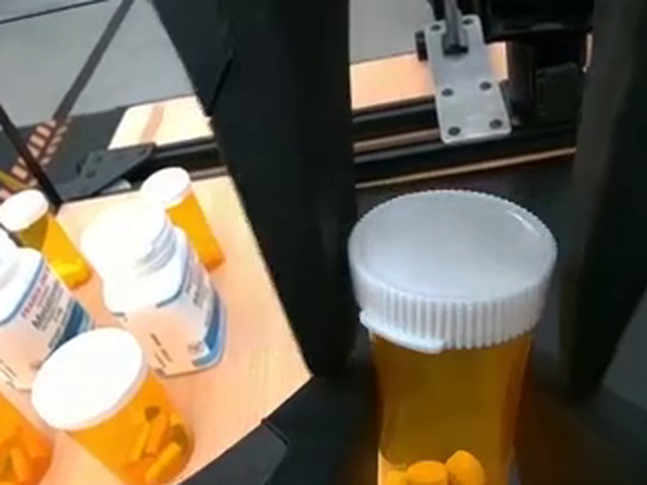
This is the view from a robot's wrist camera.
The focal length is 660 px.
[request] From the camera's view, which side of the bottle at pixel [15, 312] faces away from the white cap at pixel [449, 249], left or right, so a sideways reach there won't hit the white cap at pixel [449, 249]?
[reply] left
[request] If a finger tracing straight across the picture must touch the white cap at pixel [449, 249] before the bottle at pixel [15, 312], does it start from the left or right?
[reply] right
[request] Stretching a string straight from the camera to each, which of the bottle at pixel [15, 312] or the white cap at pixel [449, 249] needs less string?
[reply] the white cap
[request] If the camera's view of one object were obstructed by the other after lining them up, which would be doing the obstructing, the bottle at pixel [15, 312] or the white cap at pixel [449, 249]?
[reply] the white cap
